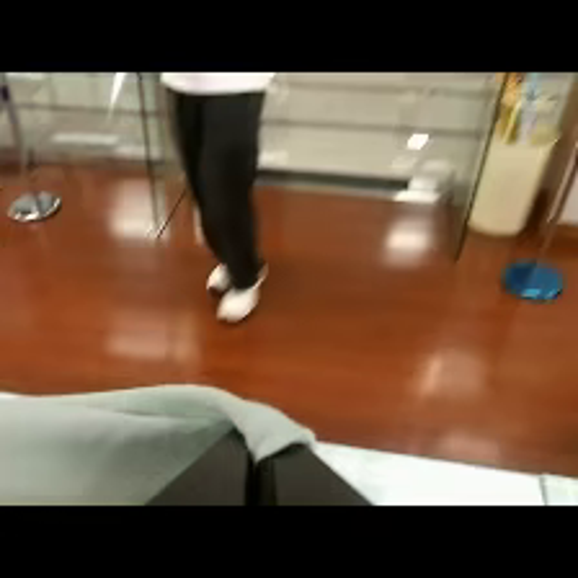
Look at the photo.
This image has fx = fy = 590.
Q1. How far is point 305,468 from me, looking through this camera?
a. 0.32 meters
b. 0.07 meters
c. 0.15 meters
d. 0.04 meters
A1. c. 0.15 meters

Q2. I want to know how far point 202,483 is from point 228,447.
a. 0.03 meters
b. 0.11 meters
c. 0.05 meters
d. 0.22 meters
A2. a. 0.03 meters

Q3. i need the depth for point 202,483
a. 0.58 meters
b. 0.36 meters
c. 0.23 meters
d. 0.14 meters
A3. d. 0.14 meters

Q4. What's the distance to point 228,447 from the camera position?
a. 0.36 meters
b. 0.17 meters
A4. b. 0.17 meters

Q5. If I'm looking through this camera, how far away is point 285,473?
a. 0.15 meters
b. 0.09 meters
A5. a. 0.15 meters

Q6. Depth estimate for point 287,460, please.
a. 0.16 meters
b. 0.34 meters
A6. a. 0.16 meters

